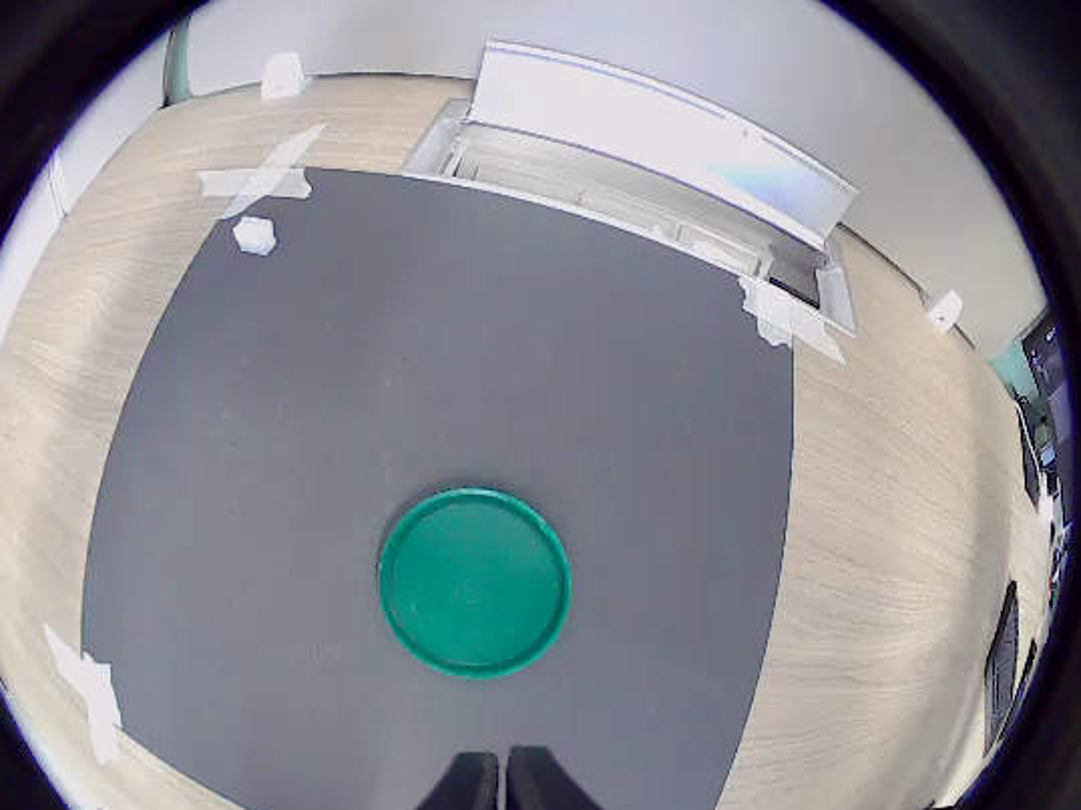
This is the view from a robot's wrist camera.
[request] Any idea how wide the green lid is?
[reply] 86 mm
